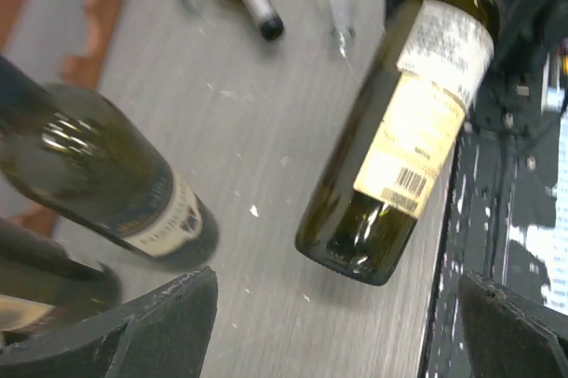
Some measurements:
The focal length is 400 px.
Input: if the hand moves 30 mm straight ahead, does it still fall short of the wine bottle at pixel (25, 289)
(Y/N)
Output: Y
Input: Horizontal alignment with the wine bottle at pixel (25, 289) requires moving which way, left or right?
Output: Left
